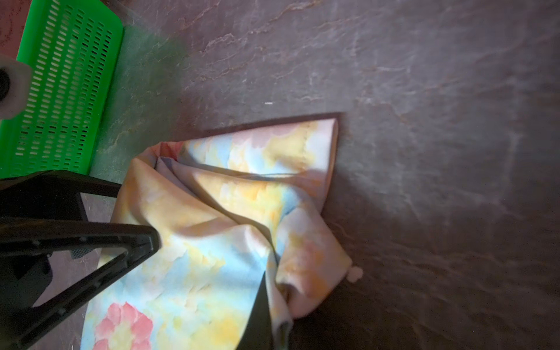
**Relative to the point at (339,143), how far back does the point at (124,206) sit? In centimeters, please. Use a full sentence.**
The difference in camera distance, the point at (124,206) minus the point at (339,143), is 3.3 cm.

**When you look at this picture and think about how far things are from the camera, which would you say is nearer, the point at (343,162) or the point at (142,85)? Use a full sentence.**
Depth-wise, of the point at (343,162) and the point at (142,85), the nearer is the point at (343,162).

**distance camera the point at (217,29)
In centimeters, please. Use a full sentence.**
The camera depth at the point at (217,29) is 17.2 cm.

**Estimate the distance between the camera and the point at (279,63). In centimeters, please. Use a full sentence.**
The z-distance from the camera to the point at (279,63) is 12.4 cm.

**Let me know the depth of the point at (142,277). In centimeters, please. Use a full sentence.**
The distance from the camera to the point at (142,277) comes out to 12.2 cm.

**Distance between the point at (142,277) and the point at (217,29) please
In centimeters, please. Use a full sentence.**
The Euclidean distance from the point at (142,277) to the point at (217,29) measures 18.8 cm.

